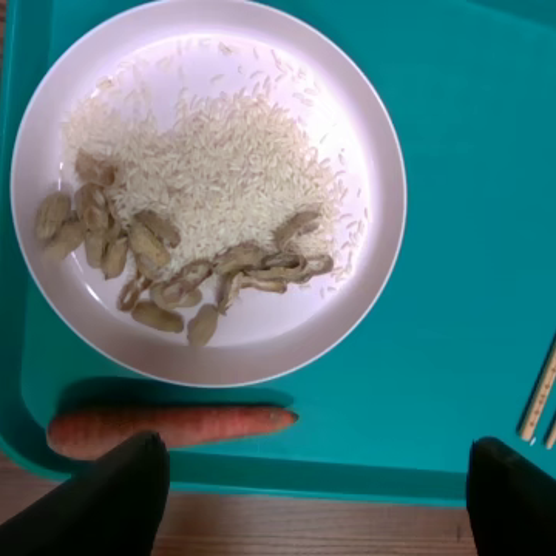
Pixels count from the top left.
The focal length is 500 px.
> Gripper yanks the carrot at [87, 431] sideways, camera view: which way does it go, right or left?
right
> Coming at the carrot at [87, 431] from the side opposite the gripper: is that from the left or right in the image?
left
